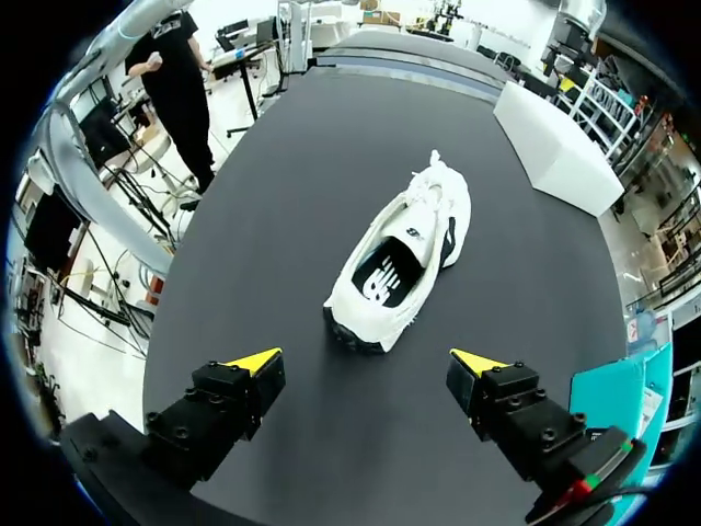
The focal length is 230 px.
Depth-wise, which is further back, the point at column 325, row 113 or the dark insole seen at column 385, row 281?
The point at column 325, row 113 is the farther one.
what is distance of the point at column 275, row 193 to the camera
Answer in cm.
Somewhere near 34.4 centimetres.
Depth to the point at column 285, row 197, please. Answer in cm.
Roughly 34.1 centimetres.
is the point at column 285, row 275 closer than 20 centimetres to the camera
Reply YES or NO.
NO
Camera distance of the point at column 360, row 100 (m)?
It's roughly 0.499 metres from the lens.
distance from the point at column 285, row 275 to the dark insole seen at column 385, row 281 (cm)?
The distance is about 13.3 centimetres.
